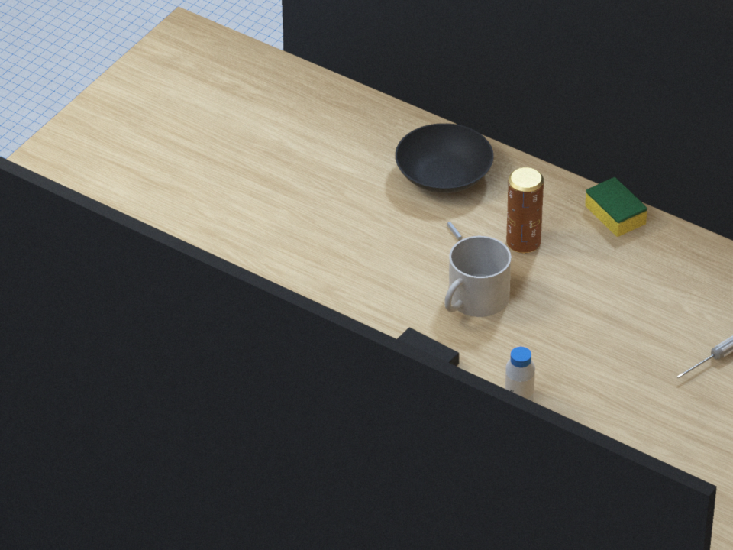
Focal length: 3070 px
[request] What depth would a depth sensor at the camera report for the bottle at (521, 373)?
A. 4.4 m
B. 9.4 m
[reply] A
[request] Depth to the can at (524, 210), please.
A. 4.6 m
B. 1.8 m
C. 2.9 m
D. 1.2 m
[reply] A
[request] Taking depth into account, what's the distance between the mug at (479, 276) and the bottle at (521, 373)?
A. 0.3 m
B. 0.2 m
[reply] B
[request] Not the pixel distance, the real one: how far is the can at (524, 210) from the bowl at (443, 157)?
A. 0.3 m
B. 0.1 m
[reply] A
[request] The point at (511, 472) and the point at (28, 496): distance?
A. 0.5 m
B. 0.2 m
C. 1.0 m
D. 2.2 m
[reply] C
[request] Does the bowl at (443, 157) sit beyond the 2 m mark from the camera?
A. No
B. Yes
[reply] B
